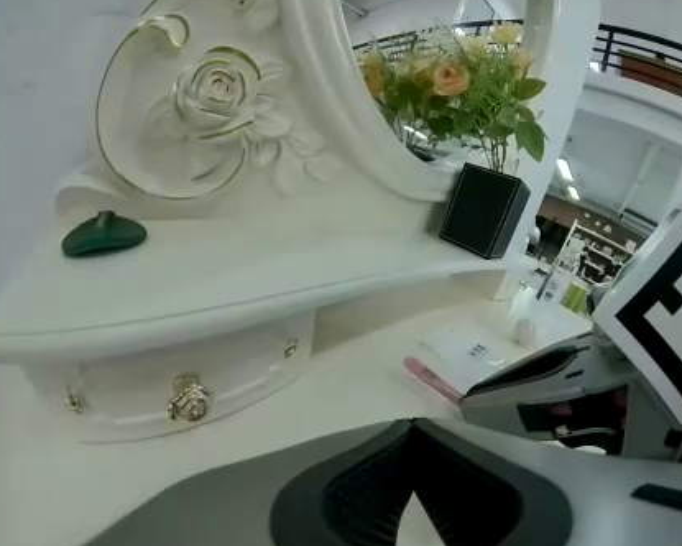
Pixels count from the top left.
From where this photo was taken, how far away is the spot at (322,324)?
Roughly 257 millimetres
Report the point-to-point distance between the spot at (493,96) and the spot at (487,191).
Roughly 135 millimetres
Can you tell how far the spot at (393,319) is from the camera?
Roughly 290 millimetres
